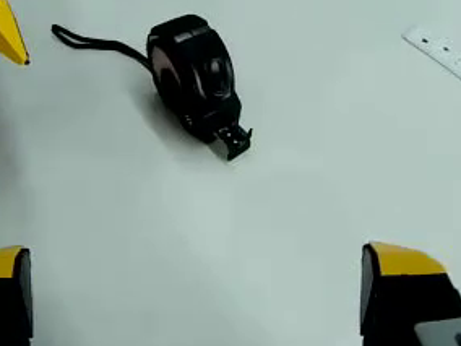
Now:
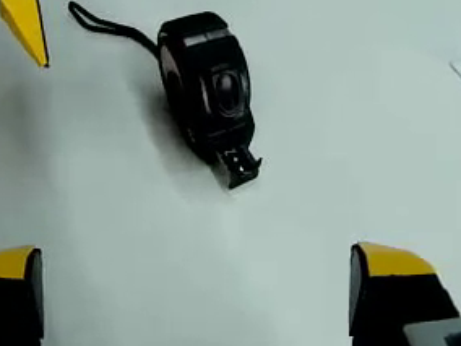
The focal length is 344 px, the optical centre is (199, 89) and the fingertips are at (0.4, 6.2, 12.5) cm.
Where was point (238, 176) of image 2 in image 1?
[234, 147]
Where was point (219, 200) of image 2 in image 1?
[220, 171]
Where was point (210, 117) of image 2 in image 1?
[204, 100]
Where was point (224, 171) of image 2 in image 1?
[222, 145]
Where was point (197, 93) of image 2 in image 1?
[191, 80]
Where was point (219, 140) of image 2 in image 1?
[214, 119]
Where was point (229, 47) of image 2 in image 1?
[213, 40]
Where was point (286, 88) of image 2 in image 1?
[264, 79]
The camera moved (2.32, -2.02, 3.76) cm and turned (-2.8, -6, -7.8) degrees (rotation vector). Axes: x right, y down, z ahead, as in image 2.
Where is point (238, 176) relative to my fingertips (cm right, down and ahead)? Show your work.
In image 1: (234, 147)
Lens distortion: small
Without the rotation = (234, 147) rotated by (2.8, 6, 7.8) degrees = (263, 137)
Shift in y = 137 - 176 = -39 px
Pixels from centre = 137 - 89 = 48 px
Depth = (focal length × move down - pixels from centre × move ahead) / shift = (344 × (-2.02) - 48 × 3.76) / (-39) = (-694.88 - 180.48) / (-39) = -875.36 / (-39) = 22.4 cm
Right of the camera = (x - centre x) × depth / focal length = (238 - 199) × 22.4 / 344 = 2.5 cm
Down from the camera = (y - centre y) × depth / focal length = (176 - 89) × 22.4 / 344 = 5.7 cm
Offset = (right, down, depth) - fingertips = (2.5, 5.7, 22.4) - (0.4, 6.2, 12.5) = (2.1, -0.5, 9.9) cm
Would the fingertips close on that exact spot? no
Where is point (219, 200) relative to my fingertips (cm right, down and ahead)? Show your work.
In image 1: (220, 171)
Lens distortion: small
Without the rotation = (220, 171) rotated by (2.8, 6, 7.8) degrees = (246, 159)
Shift in y = 159 - 200 = -41 px
Pixels from centre = 159 - 89 = 70 px
Depth = (focal length × move down - pixels from centre × move ahead) / shift = (344 × (-2.02) - 70 × 3.76) / (-41) = (-694.88 - 263.2) / (-41) = -958.08 / (-41) = 23.4 cm
Right of the camera ≈ 1.5 cm
Down from the camera ≈ 7.9 cm
Offset = (right, down, depth) - fingertips = (1.5, 7.9, 23.4) - (0.4, 6.2, 12.5) = (1.1, 1.7, 10.9) cm
Would the fingertips close on that exact spot? no
